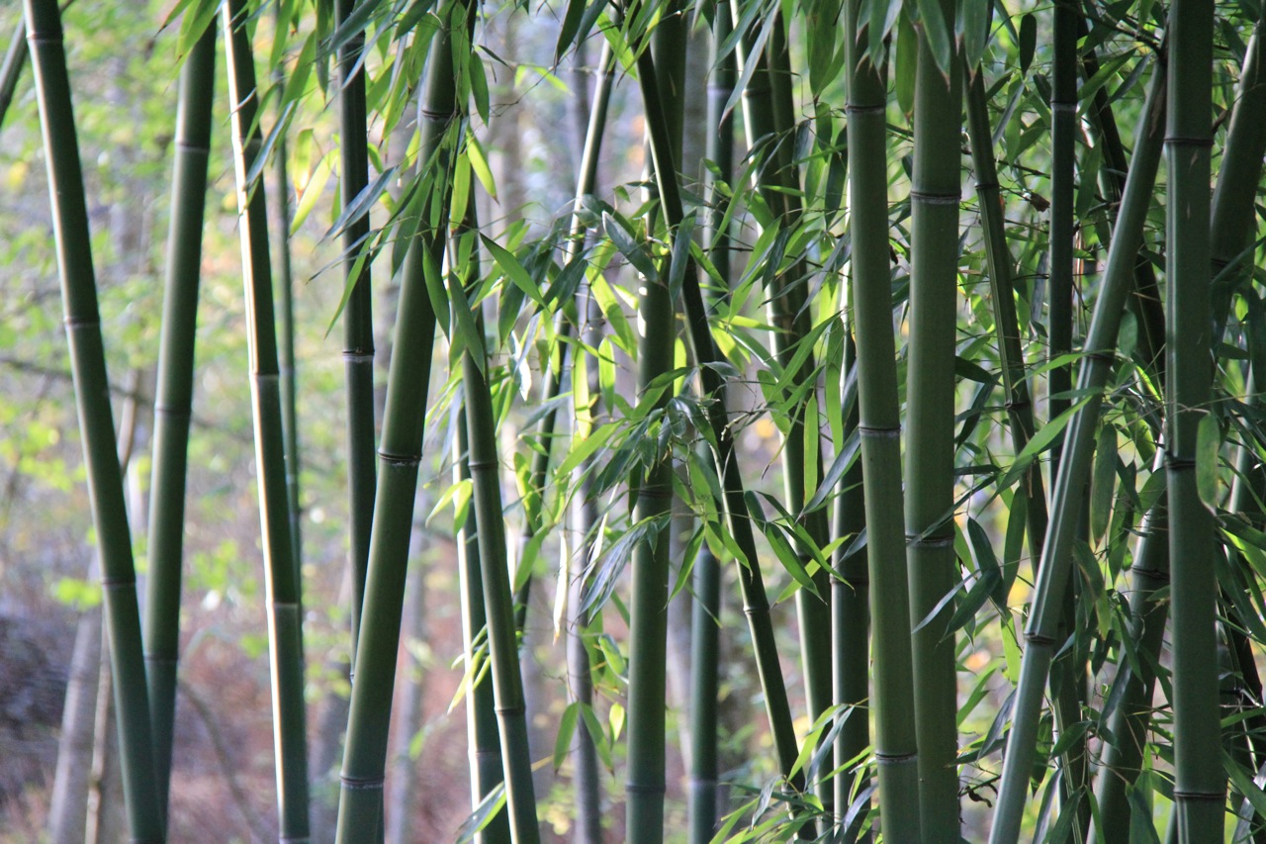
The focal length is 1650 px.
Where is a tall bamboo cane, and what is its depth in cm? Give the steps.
Position in the image: (656, 540)
Endpoints: (643, 838), (669, 21)
Size in the image = sqrt((669 - 643)^2 + (838 - 21)^2) = 817 px
Actual size ≈ 94.4 cm
Distance = focal length * actual size / size in the image = 1650 * 94.4 / 817 = 190.6 cm
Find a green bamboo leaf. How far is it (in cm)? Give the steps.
Position in the image: (1103, 482)
Endpoints: (1097, 542), (1109, 423)
Size in the image = sqrt((1109 - 1097)^2 + (542 - 423)^2) = 120 px
Actual size ≈ 12.1 cm
Distance = focal length * actual size / size in the image = 1650 * 12.1 / 120 = 166.4 cm
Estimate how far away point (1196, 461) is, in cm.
156.4
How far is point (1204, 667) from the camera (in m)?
1.591
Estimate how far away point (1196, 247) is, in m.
1.562
